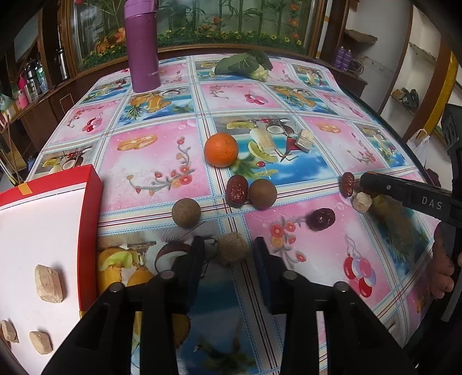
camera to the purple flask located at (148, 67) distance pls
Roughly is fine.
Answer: 0.26 metres.
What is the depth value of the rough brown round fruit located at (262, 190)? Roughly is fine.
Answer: 0.14 metres.
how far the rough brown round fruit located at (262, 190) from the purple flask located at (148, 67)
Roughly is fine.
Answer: 0.33 metres.
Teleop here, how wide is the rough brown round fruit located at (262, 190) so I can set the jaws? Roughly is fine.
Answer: 0.02 metres.
